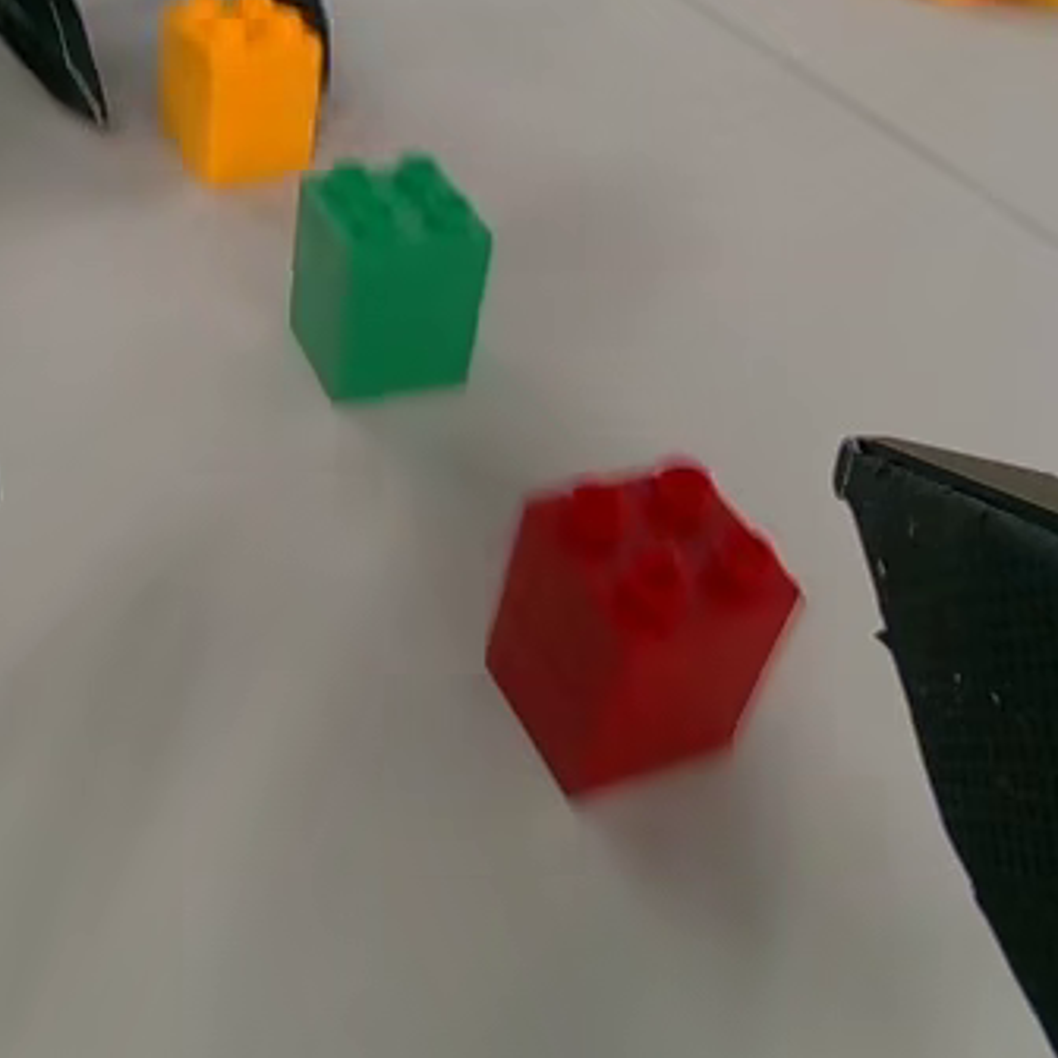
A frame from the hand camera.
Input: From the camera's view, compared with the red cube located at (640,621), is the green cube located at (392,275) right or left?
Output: left
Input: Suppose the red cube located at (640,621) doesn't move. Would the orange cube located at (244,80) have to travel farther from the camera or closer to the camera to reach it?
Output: closer
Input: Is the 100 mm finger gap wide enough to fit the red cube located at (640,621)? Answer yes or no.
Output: Yes
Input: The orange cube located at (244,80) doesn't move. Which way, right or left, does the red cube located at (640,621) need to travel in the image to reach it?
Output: left
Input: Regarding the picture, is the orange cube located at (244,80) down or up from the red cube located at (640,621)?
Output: up
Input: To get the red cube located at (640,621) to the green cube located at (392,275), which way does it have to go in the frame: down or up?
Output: up
